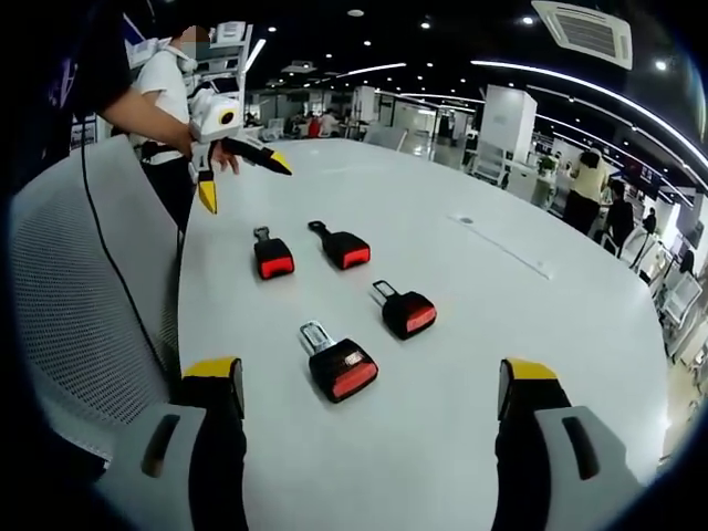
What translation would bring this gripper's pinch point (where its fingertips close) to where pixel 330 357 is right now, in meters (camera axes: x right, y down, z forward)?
(-0.033, 0.022, 0.079)

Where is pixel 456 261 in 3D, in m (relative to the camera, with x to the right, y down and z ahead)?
(0.179, -0.009, 0.421)

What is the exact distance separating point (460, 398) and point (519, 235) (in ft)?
1.911

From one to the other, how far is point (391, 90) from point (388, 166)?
6.773 m

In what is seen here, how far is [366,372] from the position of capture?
7.78 inches

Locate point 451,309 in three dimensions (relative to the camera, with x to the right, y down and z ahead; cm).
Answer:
(12.8, 6.0, 31.3)

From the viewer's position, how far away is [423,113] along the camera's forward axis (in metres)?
4.952

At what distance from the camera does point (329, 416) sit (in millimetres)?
181

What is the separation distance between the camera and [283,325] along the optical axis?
26.2 centimetres

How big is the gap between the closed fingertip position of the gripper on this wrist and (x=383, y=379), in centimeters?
10.9

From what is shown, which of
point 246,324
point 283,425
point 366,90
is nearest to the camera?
point 283,425

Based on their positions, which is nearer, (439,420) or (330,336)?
(439,420)

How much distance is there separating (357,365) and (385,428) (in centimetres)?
6.7

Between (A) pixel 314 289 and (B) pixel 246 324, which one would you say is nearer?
(B) pixel 246 324

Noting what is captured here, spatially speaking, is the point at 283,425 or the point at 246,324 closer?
the point at 283,425

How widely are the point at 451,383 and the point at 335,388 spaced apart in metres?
0.126

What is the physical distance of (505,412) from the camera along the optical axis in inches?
3.02

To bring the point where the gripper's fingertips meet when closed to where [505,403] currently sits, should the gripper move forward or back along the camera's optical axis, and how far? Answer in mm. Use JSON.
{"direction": "back", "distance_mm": 45}

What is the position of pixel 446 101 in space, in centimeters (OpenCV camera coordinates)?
(238.4, -465.0, 512.1)

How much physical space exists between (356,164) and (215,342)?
94.2cm

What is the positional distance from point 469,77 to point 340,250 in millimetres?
6405

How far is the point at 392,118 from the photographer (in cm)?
521.1

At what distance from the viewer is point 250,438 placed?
0.149 meters

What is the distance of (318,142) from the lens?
154.8 cm

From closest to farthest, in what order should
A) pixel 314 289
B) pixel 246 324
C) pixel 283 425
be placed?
pixel 283 425, pixel 246 324, pixel 314 289

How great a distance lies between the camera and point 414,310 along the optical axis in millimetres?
259

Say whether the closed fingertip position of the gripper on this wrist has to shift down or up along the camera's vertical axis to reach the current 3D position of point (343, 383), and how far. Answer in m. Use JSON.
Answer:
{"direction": "down", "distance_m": 0.040}
